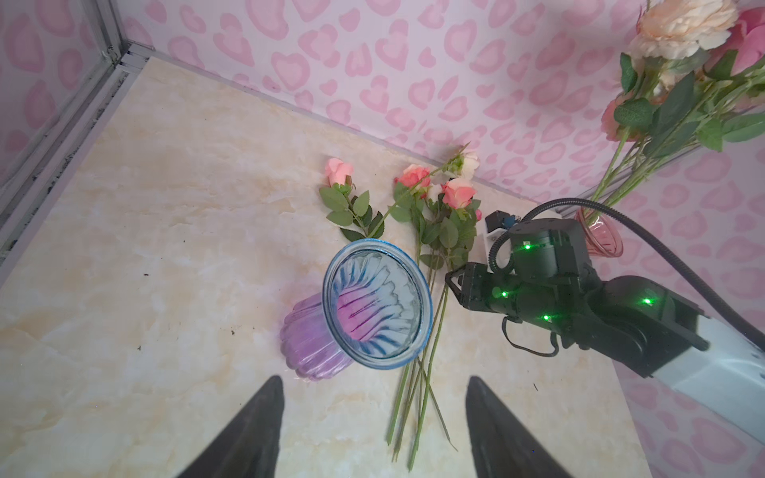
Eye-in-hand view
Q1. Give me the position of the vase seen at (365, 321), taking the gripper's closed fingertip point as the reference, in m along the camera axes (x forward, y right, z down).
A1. (0.154, -0.006, 0.021)

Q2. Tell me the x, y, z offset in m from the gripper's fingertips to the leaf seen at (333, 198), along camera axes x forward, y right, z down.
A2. (0.386, -0.070, -0.119)

